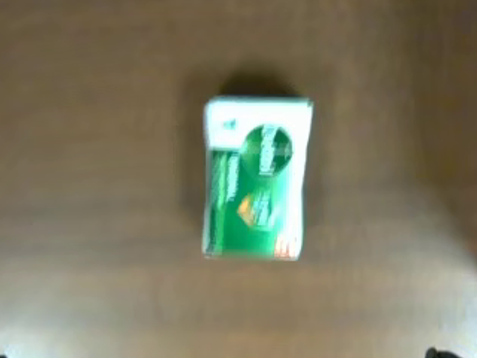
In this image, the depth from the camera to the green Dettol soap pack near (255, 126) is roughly 10.2 inches.
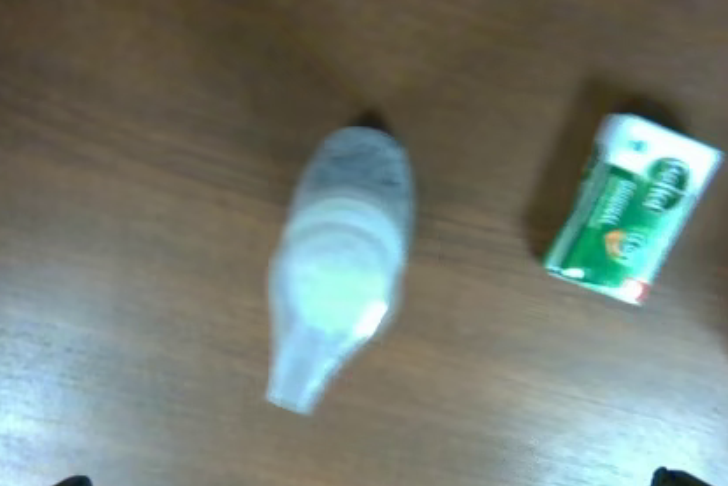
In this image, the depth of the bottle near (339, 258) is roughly 6.4 inches.
